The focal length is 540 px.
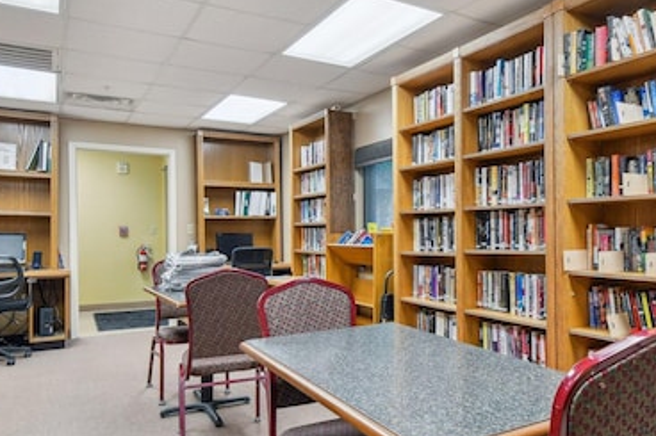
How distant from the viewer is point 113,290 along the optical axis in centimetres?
846

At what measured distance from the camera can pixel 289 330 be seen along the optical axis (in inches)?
83.5

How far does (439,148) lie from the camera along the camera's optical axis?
371cm

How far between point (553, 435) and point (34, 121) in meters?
6.43

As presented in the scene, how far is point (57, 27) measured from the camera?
3.59 m

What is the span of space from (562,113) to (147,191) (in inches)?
282

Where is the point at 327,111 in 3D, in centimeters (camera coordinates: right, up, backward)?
(2, 103, -528)

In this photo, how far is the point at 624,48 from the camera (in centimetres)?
238

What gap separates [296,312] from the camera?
7.04 ft

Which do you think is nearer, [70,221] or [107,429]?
[107,429]

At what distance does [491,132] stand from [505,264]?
2.86 ft

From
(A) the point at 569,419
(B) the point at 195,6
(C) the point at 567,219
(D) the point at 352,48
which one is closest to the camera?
(A) the point at 569,419

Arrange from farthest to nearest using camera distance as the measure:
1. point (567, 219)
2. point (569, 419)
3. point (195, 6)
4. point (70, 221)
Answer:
point (70, 221)
point (195, 6)
point (567, 219)
point (569, 419)

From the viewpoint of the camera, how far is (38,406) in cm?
377

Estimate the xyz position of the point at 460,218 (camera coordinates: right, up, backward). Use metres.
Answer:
(0.85, 0.00, -3.34)

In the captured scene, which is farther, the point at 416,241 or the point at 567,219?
the point at 416,241

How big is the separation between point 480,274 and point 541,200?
28.3 inches

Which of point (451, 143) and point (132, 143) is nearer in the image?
point (451, 143)

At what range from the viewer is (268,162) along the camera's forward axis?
701 cm

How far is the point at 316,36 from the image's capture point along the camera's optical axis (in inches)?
144

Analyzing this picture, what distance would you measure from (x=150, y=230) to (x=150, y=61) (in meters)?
4.82

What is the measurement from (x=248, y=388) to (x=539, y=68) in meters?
2.87

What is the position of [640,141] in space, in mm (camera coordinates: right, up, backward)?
(1582, 388, -2535)
